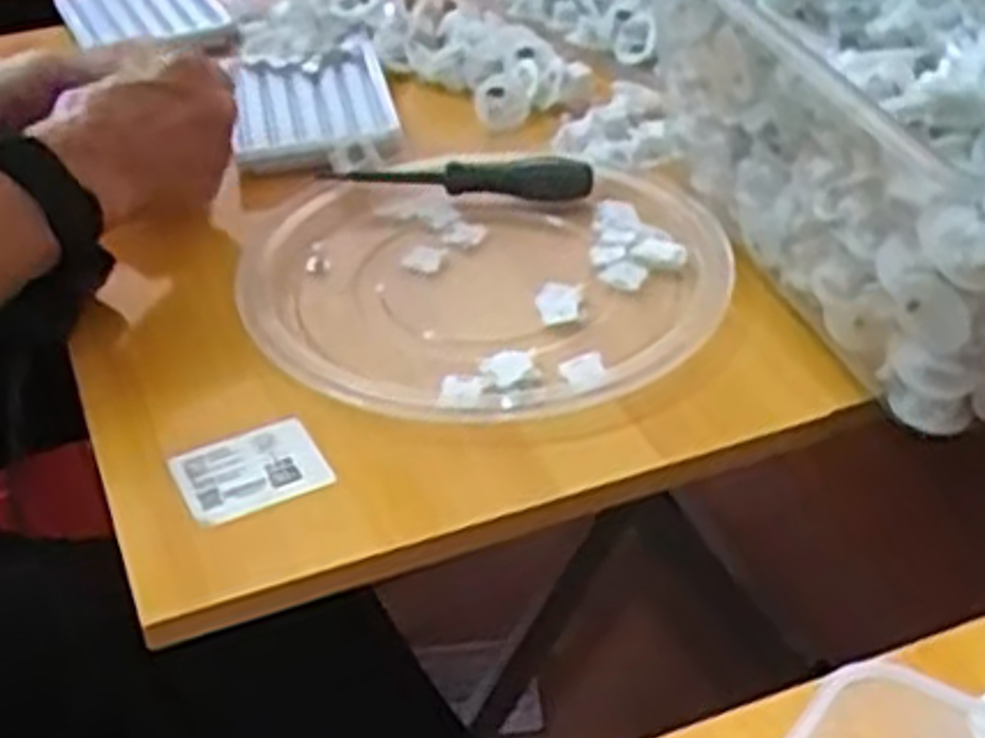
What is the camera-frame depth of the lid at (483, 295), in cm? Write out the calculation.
Edges: (236, 307), (737, 282)
Real size across the line of sight ≈ 24.6 cm
Apparent size = √((737 - 236)² + (307 - 282)²) = 502 px
Focal length ≈ 1300 px
Distance = focal length · real size / apparent size = 1300 · 24.6 / 502 = 63.7 cm
